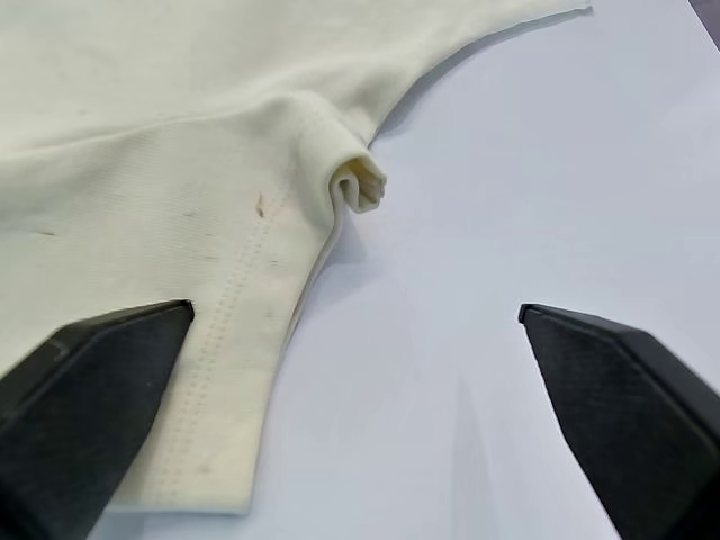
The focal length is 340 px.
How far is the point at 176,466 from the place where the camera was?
8.9cm

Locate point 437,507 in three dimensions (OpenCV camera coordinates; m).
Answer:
(0.025, 0.071, 0.110)

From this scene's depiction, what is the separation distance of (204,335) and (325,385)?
0.040 m

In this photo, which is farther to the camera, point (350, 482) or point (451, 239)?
point (451, 239)

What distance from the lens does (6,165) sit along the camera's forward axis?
9.4 cm

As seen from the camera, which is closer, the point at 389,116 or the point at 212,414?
the point at 212,414

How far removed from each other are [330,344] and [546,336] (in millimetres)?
65

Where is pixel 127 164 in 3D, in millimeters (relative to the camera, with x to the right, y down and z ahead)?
(-75, -40, 110)

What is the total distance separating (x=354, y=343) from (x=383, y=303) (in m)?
0.019

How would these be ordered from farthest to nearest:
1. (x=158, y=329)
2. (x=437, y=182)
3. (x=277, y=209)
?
(x=437, y=182)
(x=277, y=209)
(x=158, y=329)

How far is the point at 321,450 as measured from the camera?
105 millimetres

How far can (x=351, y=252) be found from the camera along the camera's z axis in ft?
0.423

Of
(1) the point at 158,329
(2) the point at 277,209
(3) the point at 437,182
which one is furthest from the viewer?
(3) the point at 437,182

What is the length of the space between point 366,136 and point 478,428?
4.86 inches

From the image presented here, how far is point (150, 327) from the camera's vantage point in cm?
8.0

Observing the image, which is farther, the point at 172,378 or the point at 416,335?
the point at 416,335

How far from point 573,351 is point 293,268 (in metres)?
0.080

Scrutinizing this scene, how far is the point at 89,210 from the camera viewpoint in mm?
100

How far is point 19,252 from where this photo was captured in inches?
3.75

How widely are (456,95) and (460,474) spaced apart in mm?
170

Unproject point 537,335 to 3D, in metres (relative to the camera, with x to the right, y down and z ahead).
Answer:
(0.047, 0.012, 0.090)

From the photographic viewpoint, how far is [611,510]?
6.6 cm

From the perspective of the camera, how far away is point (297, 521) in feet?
0.318
